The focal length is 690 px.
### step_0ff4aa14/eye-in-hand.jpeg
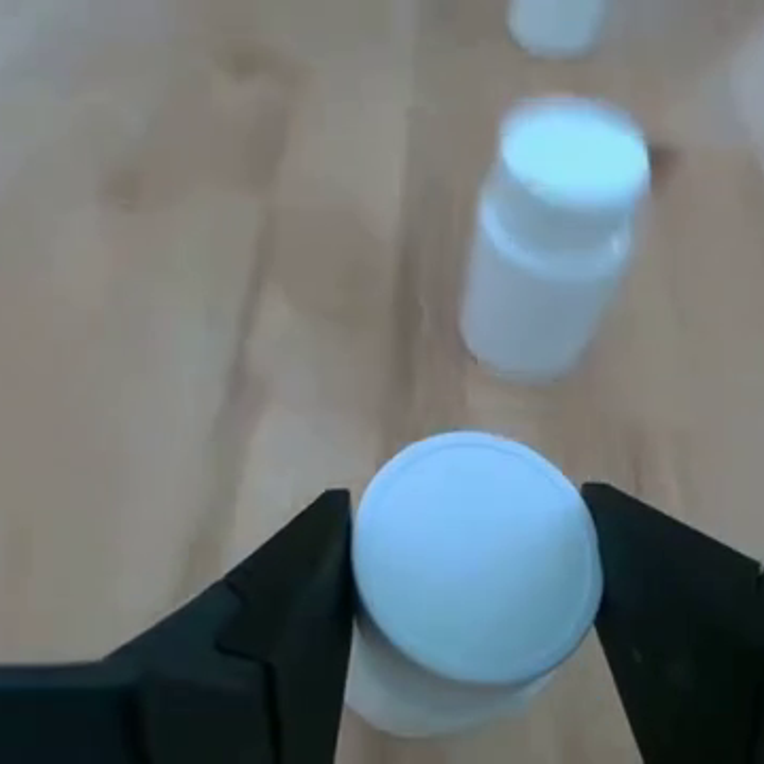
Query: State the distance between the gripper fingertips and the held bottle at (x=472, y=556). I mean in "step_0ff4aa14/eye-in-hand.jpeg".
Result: 0.013 m
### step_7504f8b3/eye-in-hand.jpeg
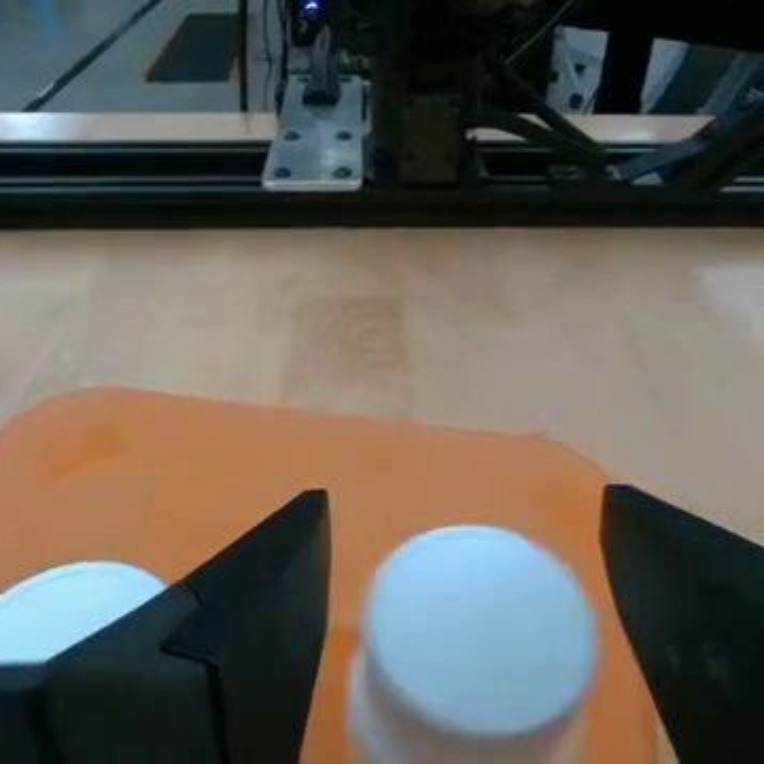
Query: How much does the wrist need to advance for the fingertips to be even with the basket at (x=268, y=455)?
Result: 0.112 m
